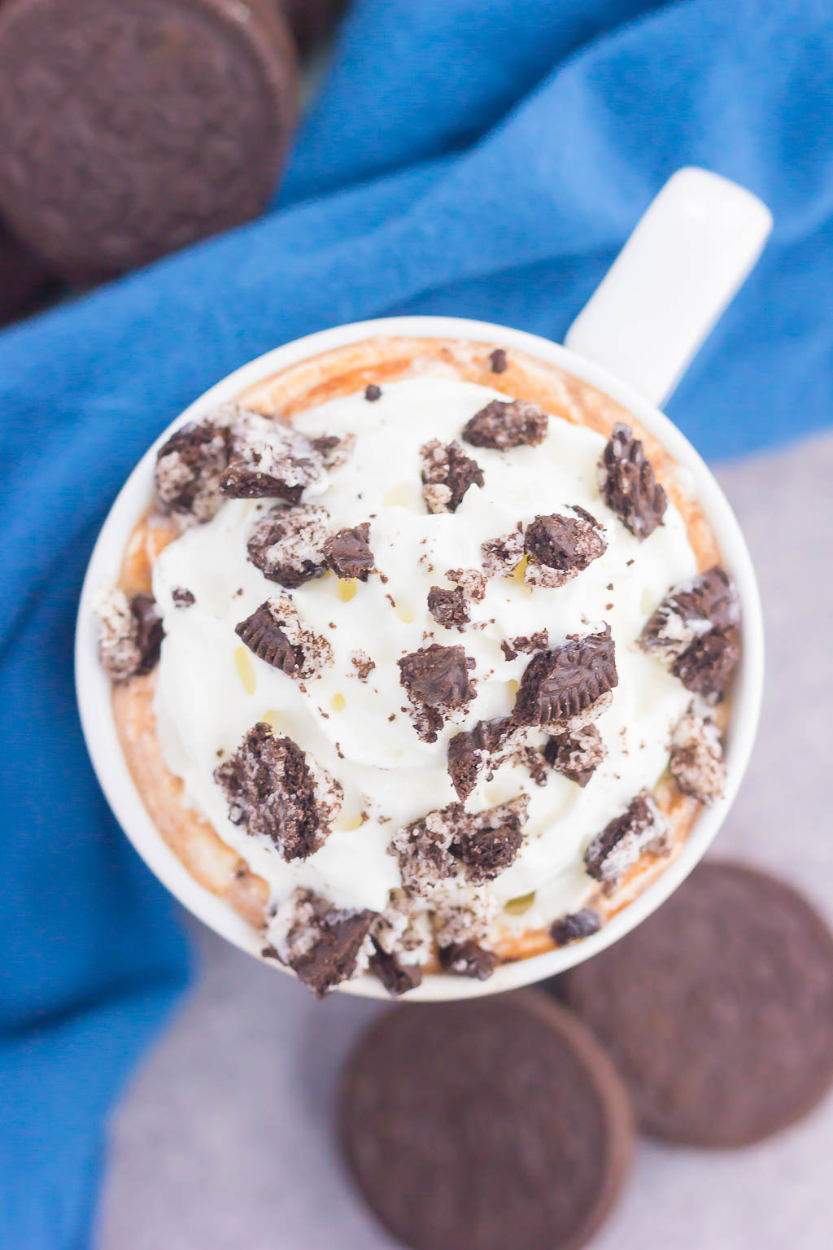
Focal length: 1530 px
The camera sees the mug rim at a depth of 20.8 cm.
The camera sees the point at [348, 592] at a depth of 18.9 cm.
The camera sees the point at [737, 63] at a depth of 25.4 cm.
The camera sees the white ceramic mug seen at [612, 363] at a depth of 21.1 cm.
